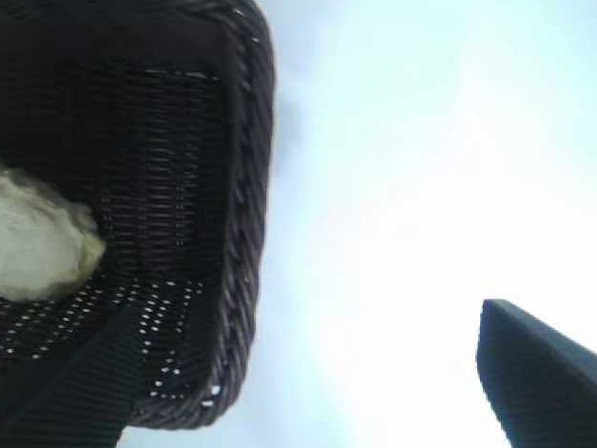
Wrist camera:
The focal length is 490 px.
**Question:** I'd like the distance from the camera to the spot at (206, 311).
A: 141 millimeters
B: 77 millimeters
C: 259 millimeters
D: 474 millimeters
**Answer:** C

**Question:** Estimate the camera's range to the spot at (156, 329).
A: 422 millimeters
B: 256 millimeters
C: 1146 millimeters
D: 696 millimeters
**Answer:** B

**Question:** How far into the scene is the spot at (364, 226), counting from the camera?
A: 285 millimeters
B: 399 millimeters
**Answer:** A

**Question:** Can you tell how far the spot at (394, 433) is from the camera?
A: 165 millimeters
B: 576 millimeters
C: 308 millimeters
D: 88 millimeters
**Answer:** C

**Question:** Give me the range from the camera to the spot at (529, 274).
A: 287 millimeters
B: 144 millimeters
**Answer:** A

